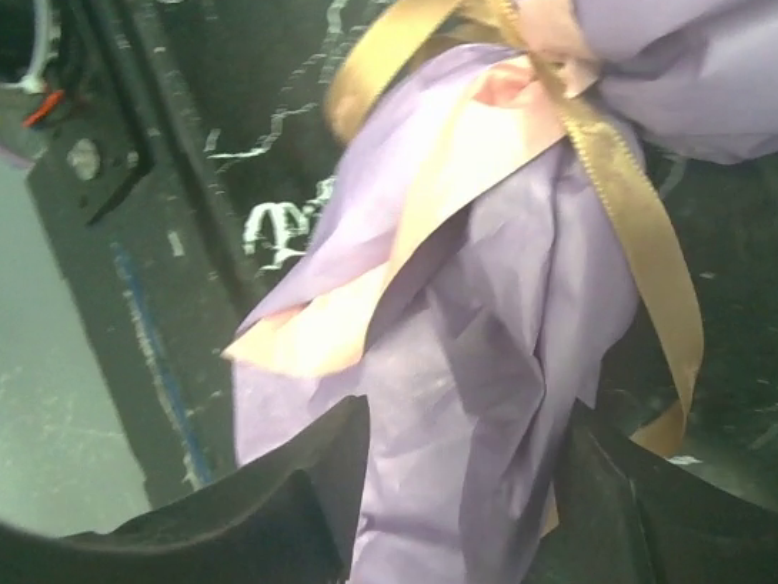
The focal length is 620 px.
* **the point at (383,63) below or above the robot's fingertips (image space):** above
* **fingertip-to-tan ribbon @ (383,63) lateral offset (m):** 0.017 left
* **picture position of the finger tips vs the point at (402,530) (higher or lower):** higher
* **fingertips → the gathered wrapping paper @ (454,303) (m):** 0.029
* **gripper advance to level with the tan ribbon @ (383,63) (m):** 0.063
